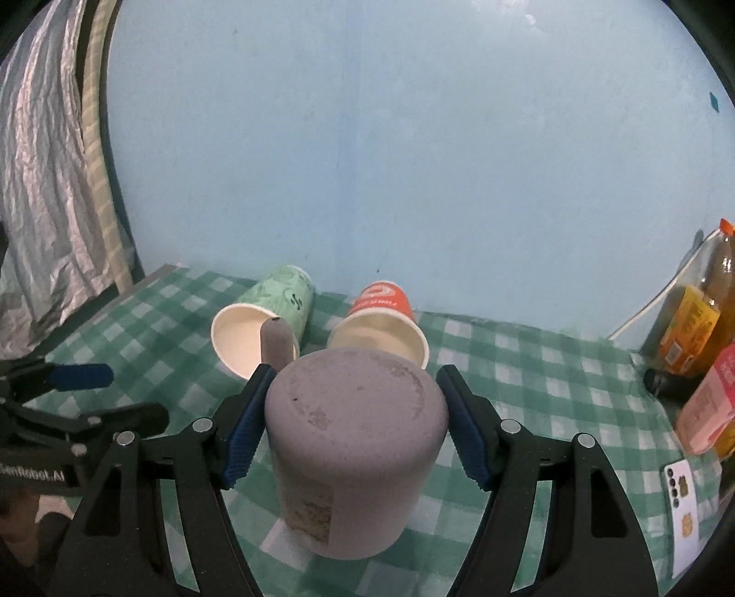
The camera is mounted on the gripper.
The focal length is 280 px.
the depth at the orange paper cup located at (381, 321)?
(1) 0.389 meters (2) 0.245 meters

(2) 0.245 meters

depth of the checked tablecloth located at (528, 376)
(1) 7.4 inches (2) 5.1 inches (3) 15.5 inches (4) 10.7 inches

(4) 10.7 inches

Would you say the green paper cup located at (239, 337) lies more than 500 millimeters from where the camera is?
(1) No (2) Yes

(1) No

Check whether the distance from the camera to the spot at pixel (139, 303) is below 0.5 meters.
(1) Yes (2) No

(1) Yes

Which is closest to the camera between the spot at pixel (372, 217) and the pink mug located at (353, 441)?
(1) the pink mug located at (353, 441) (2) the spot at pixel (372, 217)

(1) the pink mug located at (353, 441)

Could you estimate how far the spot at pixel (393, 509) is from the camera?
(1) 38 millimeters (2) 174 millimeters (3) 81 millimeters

(3) 81 millimeters

